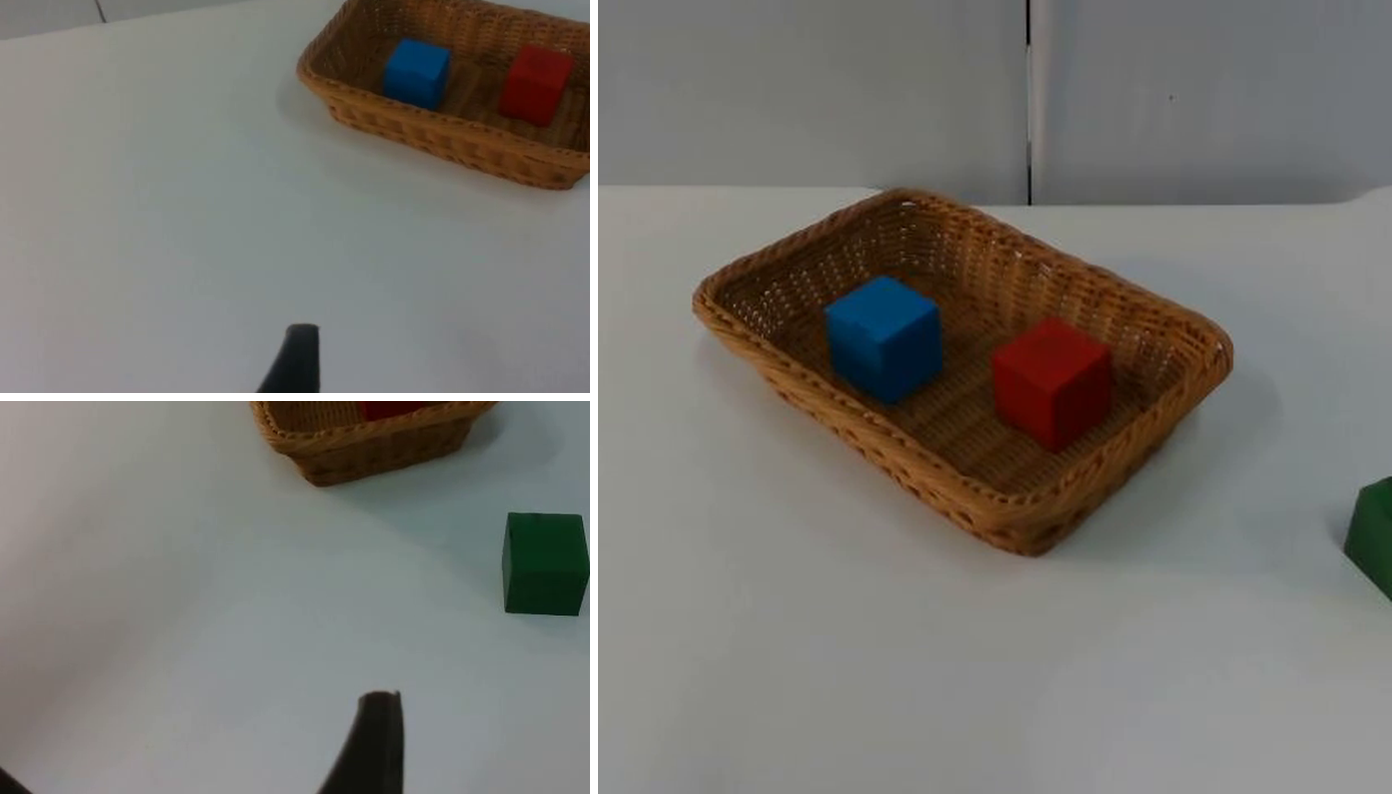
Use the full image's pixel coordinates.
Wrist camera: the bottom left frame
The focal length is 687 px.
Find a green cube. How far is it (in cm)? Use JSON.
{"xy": [545, 562], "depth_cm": 43.5}
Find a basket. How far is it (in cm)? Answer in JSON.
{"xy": [373, 445], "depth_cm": 52.7}
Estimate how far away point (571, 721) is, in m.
0.415
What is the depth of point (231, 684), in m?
0.444
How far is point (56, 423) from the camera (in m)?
0.632
